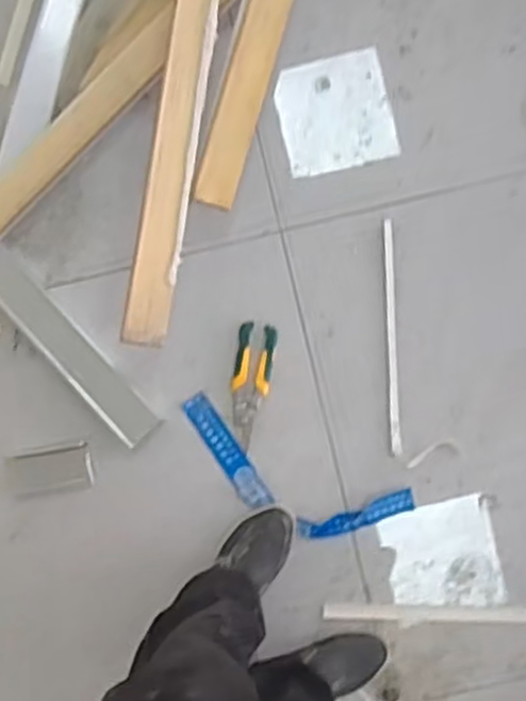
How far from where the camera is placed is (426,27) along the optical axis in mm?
1147

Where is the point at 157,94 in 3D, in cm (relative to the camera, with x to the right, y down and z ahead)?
(-14.3, -33.9, 110.3)

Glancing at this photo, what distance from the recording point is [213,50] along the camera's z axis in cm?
107.6

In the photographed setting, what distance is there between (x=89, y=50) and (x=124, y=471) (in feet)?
1.891

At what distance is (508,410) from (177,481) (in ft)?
1.561

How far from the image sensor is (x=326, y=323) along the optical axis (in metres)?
1.145

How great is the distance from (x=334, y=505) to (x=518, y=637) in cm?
31.5

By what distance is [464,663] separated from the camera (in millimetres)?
1110

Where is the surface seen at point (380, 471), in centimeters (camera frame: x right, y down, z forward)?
(16.6, 17.4, 113.7)

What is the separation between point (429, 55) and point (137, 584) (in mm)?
837

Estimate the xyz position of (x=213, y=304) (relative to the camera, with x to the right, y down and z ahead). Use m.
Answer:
(-0.071, -0.062, 1.144)

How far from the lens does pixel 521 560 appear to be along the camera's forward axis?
112.5 centimetres

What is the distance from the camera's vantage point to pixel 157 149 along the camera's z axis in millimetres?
1069

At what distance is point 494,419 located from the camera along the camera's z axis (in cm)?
114.0

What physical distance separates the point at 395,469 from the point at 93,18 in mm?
742

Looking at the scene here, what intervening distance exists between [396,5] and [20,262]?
61.9cm

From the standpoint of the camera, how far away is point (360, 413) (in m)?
1.141

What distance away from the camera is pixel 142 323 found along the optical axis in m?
1.034
